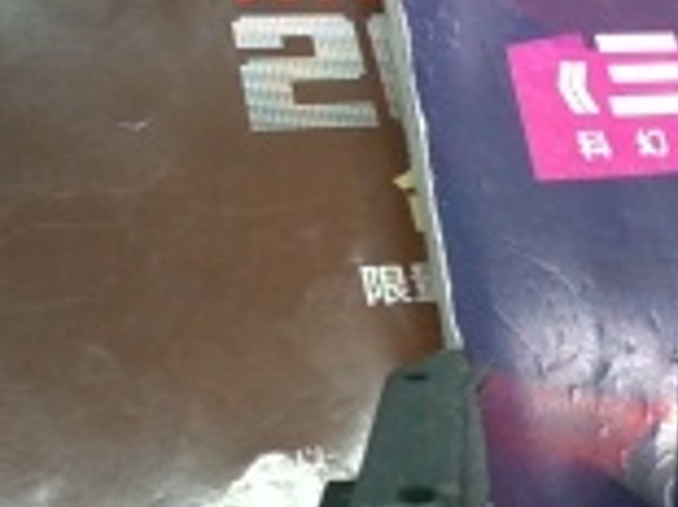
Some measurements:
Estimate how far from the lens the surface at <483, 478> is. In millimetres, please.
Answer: The surface at <483, 478> sits about 88 mm away.
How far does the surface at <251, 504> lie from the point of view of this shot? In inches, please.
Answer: Its depth is about 4.2 in.
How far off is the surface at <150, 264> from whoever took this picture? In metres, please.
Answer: 0.123 m, roughly.
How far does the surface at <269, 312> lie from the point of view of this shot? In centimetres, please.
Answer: About 12.1 cm.
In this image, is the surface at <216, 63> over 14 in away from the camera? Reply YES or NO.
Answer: NO.
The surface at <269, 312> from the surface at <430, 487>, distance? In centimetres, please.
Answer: Straight line: 5.2 cm.
